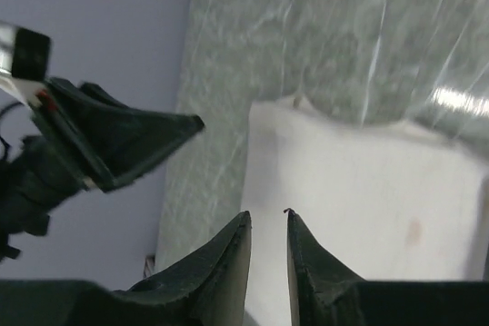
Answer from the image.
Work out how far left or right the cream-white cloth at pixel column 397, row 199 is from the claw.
Looks like 0.080 meters right.
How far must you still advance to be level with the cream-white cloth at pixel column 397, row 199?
Estimated 0.055 meters.
